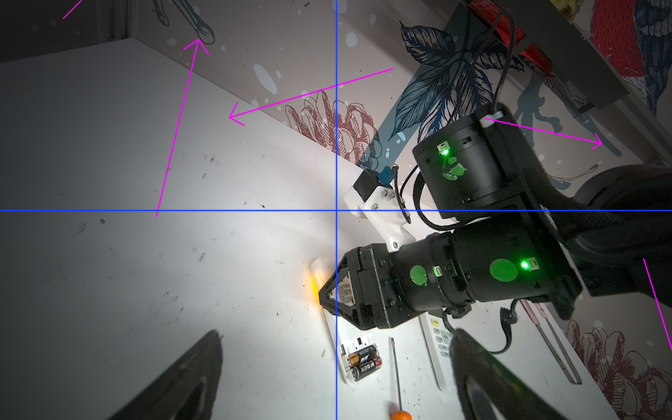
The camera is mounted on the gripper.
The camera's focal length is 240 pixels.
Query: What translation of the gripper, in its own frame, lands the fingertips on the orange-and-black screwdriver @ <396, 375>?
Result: 0.074 m to the right; 0.202 m down; 0.101 m forward
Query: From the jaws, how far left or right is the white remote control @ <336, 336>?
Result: 0.005 m to the right
